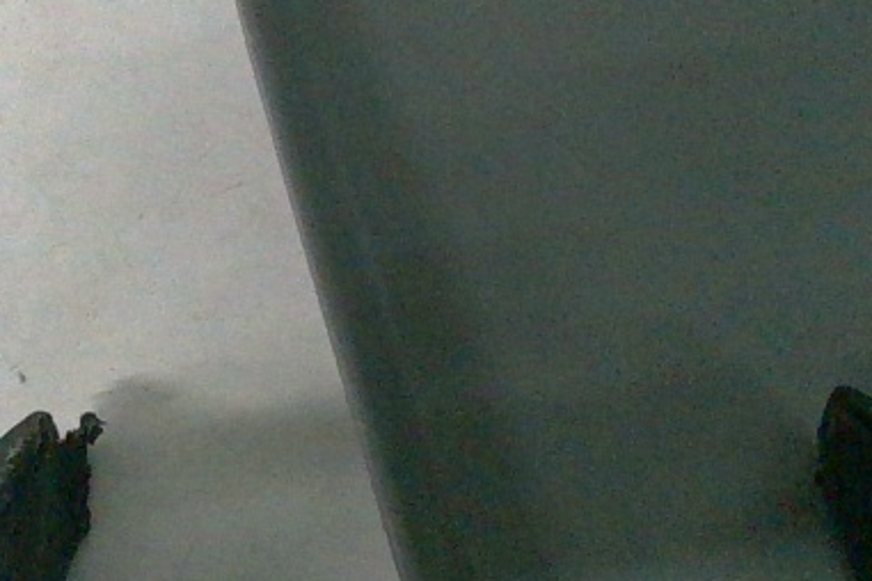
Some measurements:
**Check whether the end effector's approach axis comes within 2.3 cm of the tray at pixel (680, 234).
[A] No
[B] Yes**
A

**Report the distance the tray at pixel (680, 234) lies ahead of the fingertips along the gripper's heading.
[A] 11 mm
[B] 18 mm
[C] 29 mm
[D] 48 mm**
C

